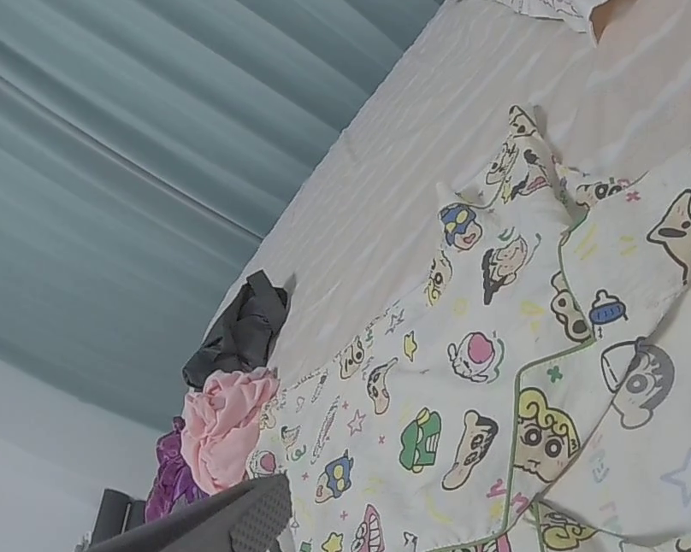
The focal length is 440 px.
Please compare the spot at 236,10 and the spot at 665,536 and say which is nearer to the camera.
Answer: the spot at 665,536
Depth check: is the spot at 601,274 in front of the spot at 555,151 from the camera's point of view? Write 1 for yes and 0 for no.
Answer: 1
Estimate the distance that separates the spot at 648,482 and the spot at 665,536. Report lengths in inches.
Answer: 1.0 inches
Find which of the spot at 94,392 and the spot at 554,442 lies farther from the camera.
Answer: the spot at 94,392
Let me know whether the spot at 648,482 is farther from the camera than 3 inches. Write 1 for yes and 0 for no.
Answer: 1
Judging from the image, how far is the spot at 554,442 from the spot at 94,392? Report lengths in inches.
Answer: 115.4 inches
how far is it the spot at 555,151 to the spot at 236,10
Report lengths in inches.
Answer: 56.5 inches
